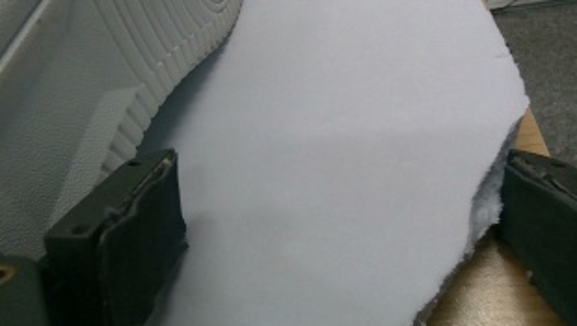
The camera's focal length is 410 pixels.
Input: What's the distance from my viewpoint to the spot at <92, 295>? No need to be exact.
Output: Around 7 centimeters.
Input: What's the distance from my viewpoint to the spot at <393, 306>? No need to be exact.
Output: Around 9 centimeters.
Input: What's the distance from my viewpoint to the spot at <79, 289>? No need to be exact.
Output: Around 7 centimeters.
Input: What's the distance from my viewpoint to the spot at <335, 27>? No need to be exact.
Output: Around 15 centimeters.
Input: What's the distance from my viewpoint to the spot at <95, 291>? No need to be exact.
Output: Around 7 centimeters.
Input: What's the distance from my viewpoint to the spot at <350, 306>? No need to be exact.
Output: Around 9 centimeters.
